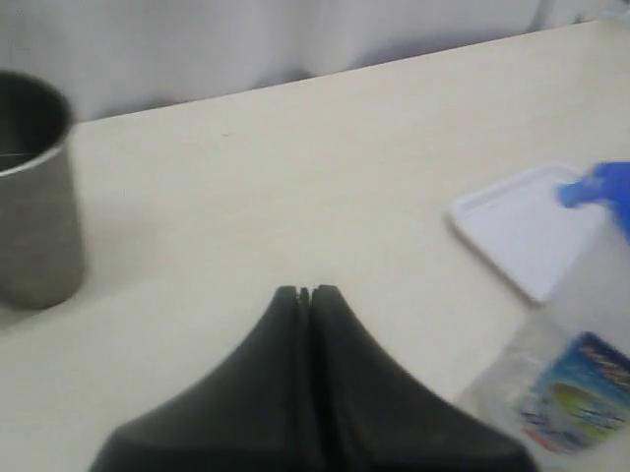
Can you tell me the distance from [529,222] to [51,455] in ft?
1.328

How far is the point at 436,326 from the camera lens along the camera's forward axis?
35.1cm

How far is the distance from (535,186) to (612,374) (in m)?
0.303

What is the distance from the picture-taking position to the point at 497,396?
0.291 metres

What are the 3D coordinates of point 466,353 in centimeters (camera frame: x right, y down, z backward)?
(10.6, 9.7, -33.9)

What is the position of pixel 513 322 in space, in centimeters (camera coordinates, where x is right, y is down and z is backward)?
(15.0, 8.1, -36.5)

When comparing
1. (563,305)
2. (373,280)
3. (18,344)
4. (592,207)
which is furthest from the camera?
(592,207)

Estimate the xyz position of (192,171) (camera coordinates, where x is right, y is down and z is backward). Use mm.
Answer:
(-105, -37, -424)

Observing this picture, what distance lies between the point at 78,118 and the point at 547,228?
0.435m

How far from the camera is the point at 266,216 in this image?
399 millimetres

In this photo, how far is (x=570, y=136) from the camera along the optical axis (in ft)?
1.904

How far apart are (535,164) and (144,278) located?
41.3 cm

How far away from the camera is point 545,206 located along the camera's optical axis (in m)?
0.472

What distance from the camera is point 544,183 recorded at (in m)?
0.499

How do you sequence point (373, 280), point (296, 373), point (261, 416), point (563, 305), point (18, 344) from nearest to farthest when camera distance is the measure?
point (261, 416)
point (296, 373)
point (563, 305)
point (18, 344)
point (373, 280)

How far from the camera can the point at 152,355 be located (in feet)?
0.976

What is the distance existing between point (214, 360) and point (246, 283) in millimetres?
63

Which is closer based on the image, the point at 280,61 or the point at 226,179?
the point at 226,179

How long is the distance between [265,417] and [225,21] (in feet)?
1.475

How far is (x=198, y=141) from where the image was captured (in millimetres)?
454

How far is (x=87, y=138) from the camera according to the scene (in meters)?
0.428

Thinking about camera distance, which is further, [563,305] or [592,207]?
[592,207]

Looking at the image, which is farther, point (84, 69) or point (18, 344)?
point (84, 69)
